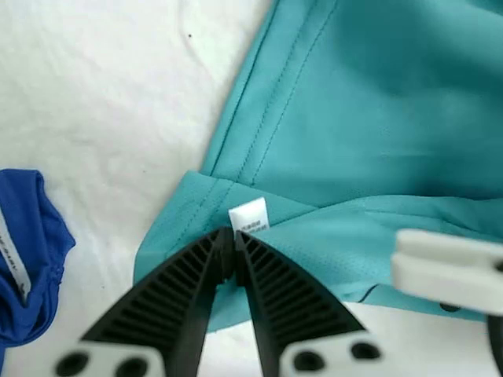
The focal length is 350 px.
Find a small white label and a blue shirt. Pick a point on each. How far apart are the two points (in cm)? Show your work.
Small white label: at (249, 216), depth ≈ 15.8 cm
Blue shirt: at (31, 251), depth ≈ 16.6 cm
Difference across the image ≈ 10.3 cm
Depth difference = 16.6 - 15.8 = 0.8 cm
Distance = sqrt(difference across the image^2 + depth difference^2) = sqrt(10.3^2 + 0.8^2) = 10.3 cm
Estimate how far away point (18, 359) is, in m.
0.208
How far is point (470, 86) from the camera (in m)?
0.143
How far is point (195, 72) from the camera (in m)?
0.150
